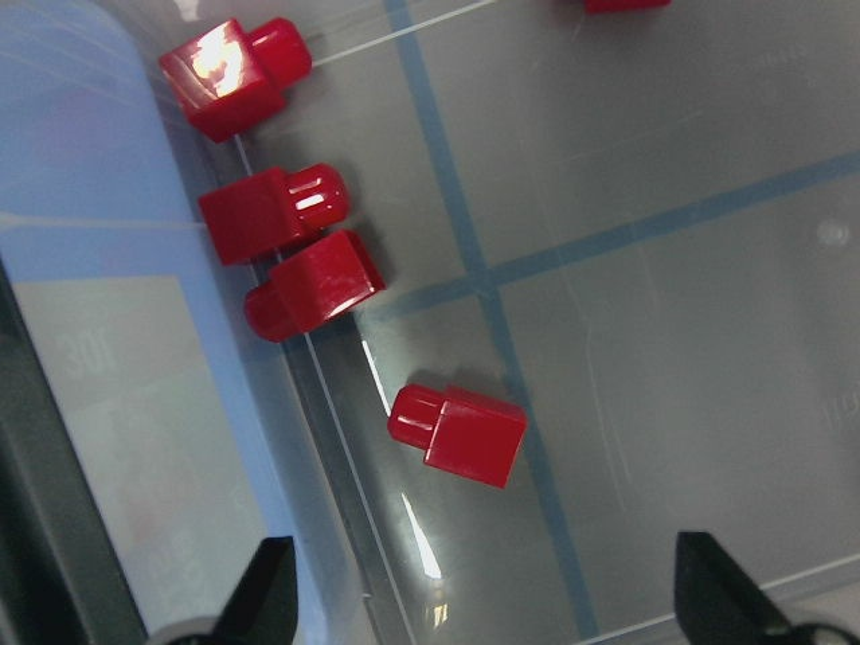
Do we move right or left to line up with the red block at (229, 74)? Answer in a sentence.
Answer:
To grasp the red block at (229, 74), the jaws have to slide left.
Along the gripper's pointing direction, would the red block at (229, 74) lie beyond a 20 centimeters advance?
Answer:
No.
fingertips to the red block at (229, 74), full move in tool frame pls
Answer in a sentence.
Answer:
In the end effector's own frame, reaching the red block at (229, 74) takes a move of 9.7 centimeters to the left, 14.9 centimeters up and 11.3 centimeters forward.
